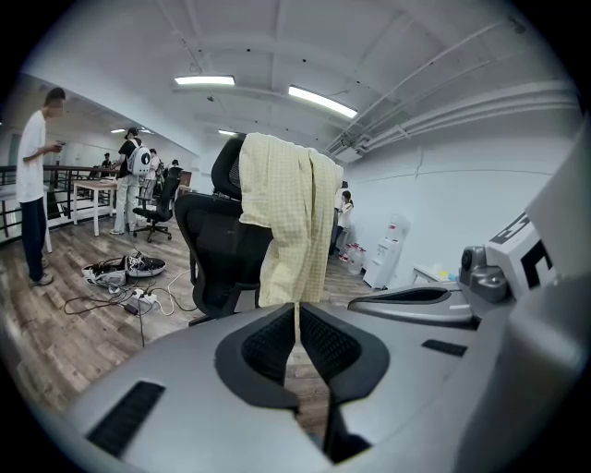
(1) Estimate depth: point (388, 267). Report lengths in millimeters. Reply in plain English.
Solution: The range from the camera to point (388, 267) is 2035 mm.
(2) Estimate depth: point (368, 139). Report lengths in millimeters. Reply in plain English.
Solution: The range from the camera to point (368, 139) is 2646 mm.
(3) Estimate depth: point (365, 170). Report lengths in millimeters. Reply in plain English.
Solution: The range from the camera to point (365, 170) is 3422 mm.
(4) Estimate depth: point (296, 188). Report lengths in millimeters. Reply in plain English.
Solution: The range from the camera to point (296, 188) is 172 mm.
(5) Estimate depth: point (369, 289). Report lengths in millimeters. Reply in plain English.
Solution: The range from the camera to point (369, 289) is 2112 mm.
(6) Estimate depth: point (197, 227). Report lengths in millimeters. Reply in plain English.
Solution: The range from the camera to point (197, 227) is 336 mm.
